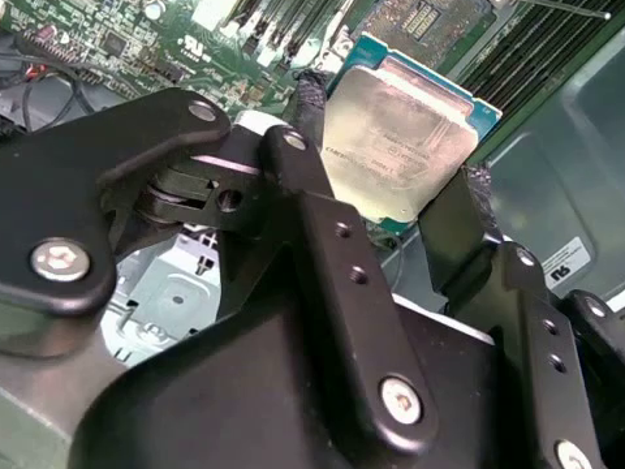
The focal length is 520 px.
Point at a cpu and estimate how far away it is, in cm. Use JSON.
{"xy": [402, 138], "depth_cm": 14.1}
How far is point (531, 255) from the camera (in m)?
0.12
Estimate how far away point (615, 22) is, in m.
0.27
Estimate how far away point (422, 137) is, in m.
0.14
